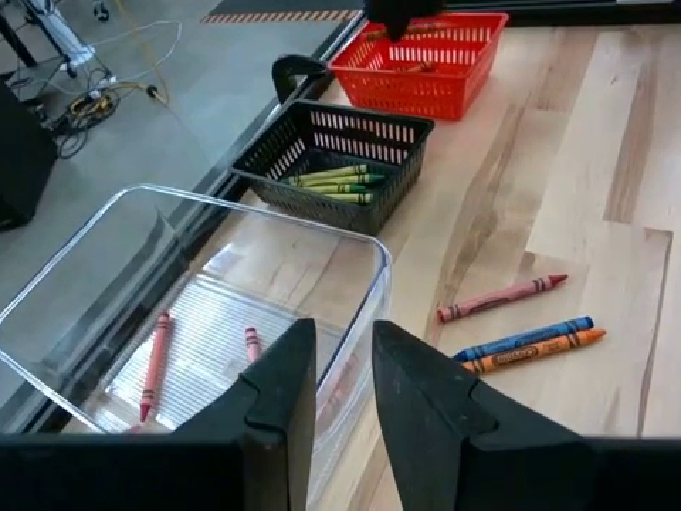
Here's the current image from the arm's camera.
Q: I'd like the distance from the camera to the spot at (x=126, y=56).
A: 3.04 meters
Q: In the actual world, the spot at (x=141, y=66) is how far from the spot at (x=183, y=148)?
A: 1.17 meters
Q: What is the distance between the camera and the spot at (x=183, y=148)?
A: 2.15 meters
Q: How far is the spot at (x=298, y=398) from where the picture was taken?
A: 0.07 meters
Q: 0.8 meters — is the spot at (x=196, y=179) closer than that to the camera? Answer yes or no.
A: no
